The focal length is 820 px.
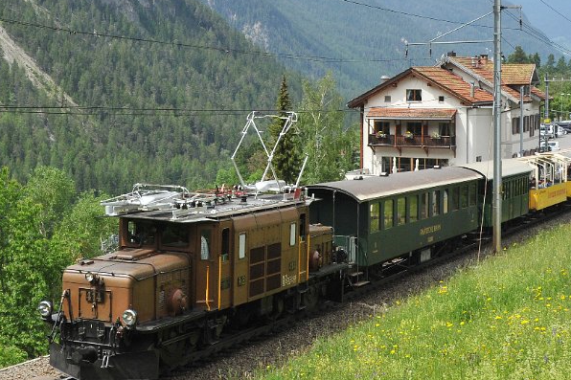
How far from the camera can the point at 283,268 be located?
63.5 feet

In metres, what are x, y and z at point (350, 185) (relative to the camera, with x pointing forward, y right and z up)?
(24.02, 1.91, 0.14)

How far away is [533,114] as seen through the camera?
68814 millimetres

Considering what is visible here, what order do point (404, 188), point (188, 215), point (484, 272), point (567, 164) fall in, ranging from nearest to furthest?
point (188, 215) → point (484, 272) → point (404, 188) → point (567, 164)

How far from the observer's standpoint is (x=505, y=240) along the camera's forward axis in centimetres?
3334

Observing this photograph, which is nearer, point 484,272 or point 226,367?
point 226,367

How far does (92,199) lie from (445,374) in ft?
228

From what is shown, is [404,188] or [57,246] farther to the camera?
[57,246]

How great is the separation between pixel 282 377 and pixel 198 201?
188 inches

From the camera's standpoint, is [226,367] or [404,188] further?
[404,188]

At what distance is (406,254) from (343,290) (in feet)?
13.1

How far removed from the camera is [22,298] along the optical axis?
47.9m

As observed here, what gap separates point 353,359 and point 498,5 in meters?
16.1

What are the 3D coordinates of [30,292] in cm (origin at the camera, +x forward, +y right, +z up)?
(4829, -1475, -591)

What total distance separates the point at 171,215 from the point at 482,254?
16.7 m

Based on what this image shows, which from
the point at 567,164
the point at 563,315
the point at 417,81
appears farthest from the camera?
the point at 417,81

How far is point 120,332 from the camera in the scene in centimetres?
1532

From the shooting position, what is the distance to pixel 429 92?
194ft

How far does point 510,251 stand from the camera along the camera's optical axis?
27.7m

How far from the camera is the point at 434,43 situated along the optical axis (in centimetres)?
3029

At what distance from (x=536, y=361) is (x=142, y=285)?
744cm

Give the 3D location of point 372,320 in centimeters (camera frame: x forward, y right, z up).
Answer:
(1971, 209, -313)

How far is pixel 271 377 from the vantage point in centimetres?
1473
